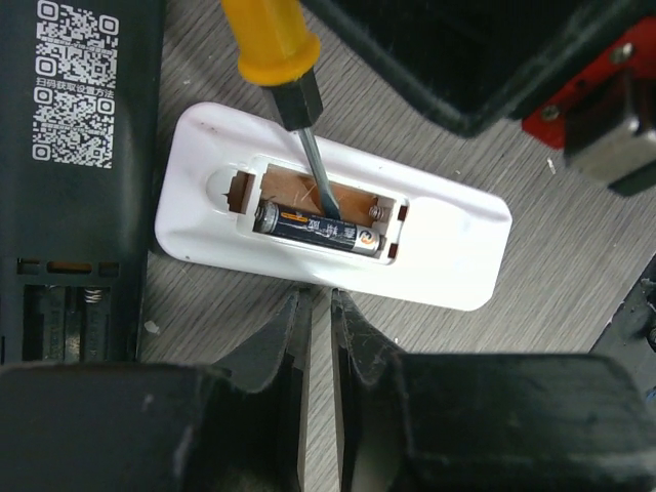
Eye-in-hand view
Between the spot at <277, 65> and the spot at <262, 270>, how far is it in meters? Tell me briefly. They're about 0.064 m apart.
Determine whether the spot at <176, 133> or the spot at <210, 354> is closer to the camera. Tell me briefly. The nearer one is the spot at <176, 133>.
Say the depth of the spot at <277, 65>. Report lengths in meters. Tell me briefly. Close to 0.086 m.
